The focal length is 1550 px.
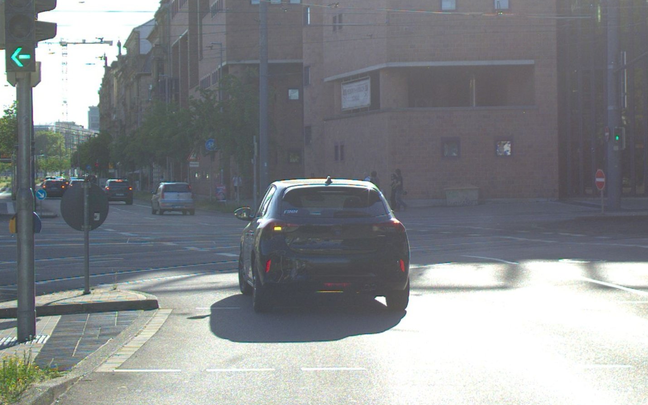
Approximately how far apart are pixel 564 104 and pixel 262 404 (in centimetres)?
6134

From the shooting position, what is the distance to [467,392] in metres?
10.6

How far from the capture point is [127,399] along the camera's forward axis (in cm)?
1016

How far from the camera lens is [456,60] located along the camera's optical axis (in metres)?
70.3

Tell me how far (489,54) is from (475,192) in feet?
20.9

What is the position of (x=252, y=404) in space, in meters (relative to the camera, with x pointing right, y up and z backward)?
(-0.46, -1.29, -9.99)

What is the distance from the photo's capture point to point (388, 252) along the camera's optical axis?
16.2 meters

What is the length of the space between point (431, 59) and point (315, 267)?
2163 inches

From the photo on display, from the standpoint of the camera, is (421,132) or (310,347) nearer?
(310,347)

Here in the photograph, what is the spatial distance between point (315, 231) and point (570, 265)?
898cm

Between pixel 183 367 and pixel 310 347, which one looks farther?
pixel 310 347

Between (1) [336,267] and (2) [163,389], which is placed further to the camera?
(1) [336,267]

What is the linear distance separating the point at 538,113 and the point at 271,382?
6032 centimetres

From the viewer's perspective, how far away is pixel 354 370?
11.6 metres

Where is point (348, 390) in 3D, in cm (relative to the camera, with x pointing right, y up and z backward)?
(17, -127, -1060)

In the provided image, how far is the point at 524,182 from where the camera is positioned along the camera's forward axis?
70235 millimetres

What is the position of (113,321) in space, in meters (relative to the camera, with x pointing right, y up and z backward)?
(-2.15, -1.21, -15.92)

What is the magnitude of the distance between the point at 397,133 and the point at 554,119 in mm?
7180

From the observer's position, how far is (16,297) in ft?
69.2

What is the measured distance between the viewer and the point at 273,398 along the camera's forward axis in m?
10.2

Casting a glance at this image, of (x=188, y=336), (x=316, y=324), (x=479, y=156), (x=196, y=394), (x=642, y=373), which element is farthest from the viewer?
(x=479, y=156)

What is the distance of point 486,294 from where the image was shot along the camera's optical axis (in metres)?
19.1

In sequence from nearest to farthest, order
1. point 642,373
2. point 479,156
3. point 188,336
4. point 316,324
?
point 642,373 < point 188,336 < point 316,324 < point 479,156
